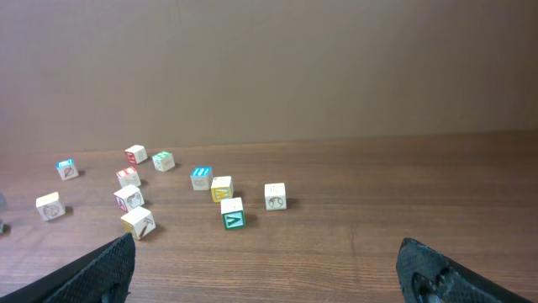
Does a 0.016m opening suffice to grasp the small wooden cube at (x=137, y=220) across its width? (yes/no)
no
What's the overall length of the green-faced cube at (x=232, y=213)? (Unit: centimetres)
Looks like 4.0cm.
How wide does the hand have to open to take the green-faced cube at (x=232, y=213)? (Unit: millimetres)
Just about 28mm.
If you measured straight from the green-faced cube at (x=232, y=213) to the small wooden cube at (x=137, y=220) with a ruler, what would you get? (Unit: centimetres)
roughly 12.9cm
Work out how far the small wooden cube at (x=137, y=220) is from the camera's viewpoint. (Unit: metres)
Roughly 0.368m.
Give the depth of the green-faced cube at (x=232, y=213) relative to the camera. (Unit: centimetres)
Somewhere near 36.9cm.
